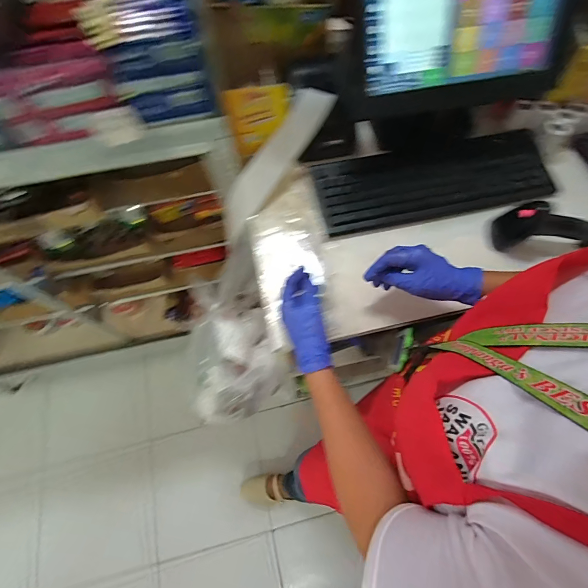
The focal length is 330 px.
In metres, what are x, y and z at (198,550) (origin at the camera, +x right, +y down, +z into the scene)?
(-0.335, 0.907, 1.189)

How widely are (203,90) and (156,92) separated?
0.06 m

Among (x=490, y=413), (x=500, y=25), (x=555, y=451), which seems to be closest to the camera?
(x=555, y=451)

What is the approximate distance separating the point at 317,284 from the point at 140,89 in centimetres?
34.9

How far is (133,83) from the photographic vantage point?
1.342 ft

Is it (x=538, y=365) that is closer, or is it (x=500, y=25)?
(x=538, y=365)

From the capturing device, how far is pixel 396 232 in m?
0.58

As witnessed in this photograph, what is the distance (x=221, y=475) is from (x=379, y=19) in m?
1.40

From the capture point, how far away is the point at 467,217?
0.59 m

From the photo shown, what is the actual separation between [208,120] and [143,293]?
0.79 meters

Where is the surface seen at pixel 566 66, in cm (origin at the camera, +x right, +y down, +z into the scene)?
(45.1, -37.6, 52.4)

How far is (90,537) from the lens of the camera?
123.0cm

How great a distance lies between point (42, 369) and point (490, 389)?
165.9cm

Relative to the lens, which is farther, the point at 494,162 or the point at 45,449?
the point at 45,449

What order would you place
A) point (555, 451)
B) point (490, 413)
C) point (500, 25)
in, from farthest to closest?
point (500, 25)
point (490, 413)
point (555, 451)

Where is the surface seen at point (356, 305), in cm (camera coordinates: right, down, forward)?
(10.1, 1.8, 52.8)

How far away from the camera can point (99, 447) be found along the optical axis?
53.16 inches

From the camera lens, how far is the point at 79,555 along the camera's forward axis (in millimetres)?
1213

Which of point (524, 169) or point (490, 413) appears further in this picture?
point (524, 169)

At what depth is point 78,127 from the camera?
1.457 feet

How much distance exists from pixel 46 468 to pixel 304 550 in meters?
1.04

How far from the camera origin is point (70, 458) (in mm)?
1339

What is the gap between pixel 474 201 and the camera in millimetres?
590
